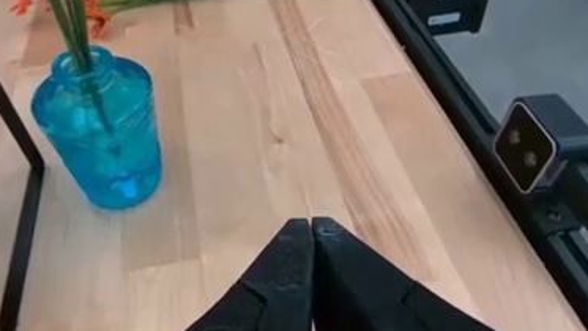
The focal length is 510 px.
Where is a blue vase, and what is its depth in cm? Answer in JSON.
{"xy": [93, 107], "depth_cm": 28.5}
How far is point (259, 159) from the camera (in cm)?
36.1
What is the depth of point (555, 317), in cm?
26.7
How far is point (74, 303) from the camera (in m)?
0.292
